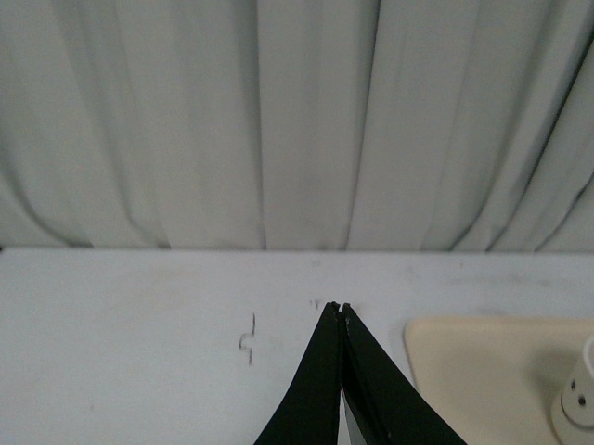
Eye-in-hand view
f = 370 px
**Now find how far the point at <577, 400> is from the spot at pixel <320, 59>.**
~38 centimeters

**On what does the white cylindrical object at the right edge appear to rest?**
It appears to rest on a flat beige item with rounded corners.

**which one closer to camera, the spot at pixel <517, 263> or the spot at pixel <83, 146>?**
the spot at pixel <83, 146>

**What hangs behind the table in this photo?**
A pale, plain curtain with vertical folds hangs behind the table.

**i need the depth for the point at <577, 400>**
~30 centimeters

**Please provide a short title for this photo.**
Sparse robot workspace

